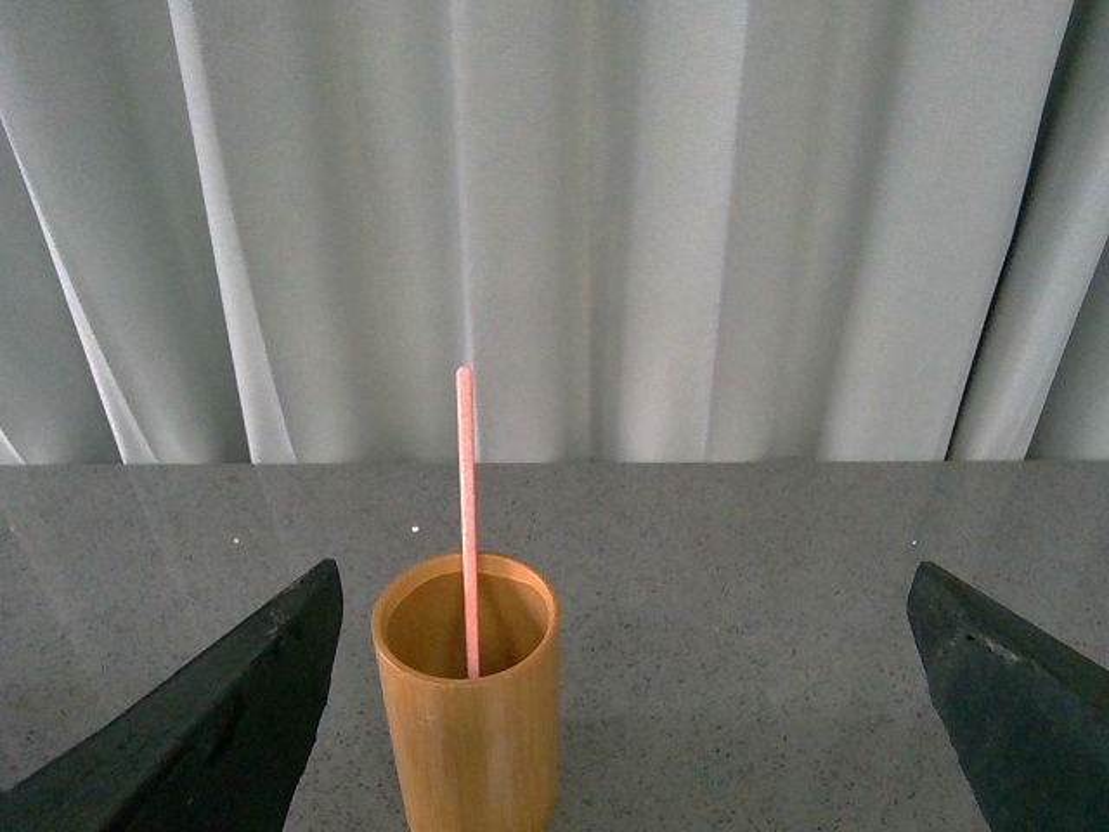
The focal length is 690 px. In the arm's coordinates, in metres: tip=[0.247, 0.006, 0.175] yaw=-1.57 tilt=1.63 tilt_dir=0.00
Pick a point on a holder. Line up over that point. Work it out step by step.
Holder: at (470, 711)
Going straight down, the gripper lands: below the picture
Offset right in the picture ≈ -0.046 m
Offset up in the picture ≈ 0.113 m
Picture right, in the arm's axes = (cos(yaw), sin(yaw)) = (cos(-1.57), sin(-1.57)) = (0.001, -1.000)
Picture up, in the arm's axes = (-sin(yaw), cos(yaw)) = (1.000, 0.001)
Move = offset right · picture right + offset up · picture up = -0.046 · (0.001, -1.000) + 0.113 · (1.000, 0.001) = (0.113, 0.046) m
Target = tip + move = (0.247, 0.006) + (0.113, 0.046) = (0.360, 0.052) m
Distance to move = √(0.113² + 0.046²) = 0.122 m
Lined up already (within 0.02 m)? 0.122 ≥ 0.02, so no
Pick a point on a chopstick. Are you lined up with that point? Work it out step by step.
Chopstick: at (465, 522)
Going straight down, the gripper lands: below the picture
Offset right in the picture ≈ -0.054 m
Offset up in the picture ≈ 0.189 m
Picture right, in the arm's axes = (cos(yaw), sin(yaw)) = (cos(-1.57), sin(-1.57)) = (0.001, -1.000)
Picture up, in the arm's axes = (-sin(yaw), cos(yaw)) = (1.000, 0.001)
Move = offset right · picture right + offset up · picture up = -0.054 · (0.001, -1.000) + 0.189 · (1.000, 0.001) = (0.189, 0.054) m
Target = tip + move = (0.247, 0.006) + (0.189, 0.054) = (0.436, 0.060) m
Distance to move = √(0.189² + 0.054²) = 0.197 m
Lined up (within 0.02 m)? 0.197 ≥ 0.02, so no
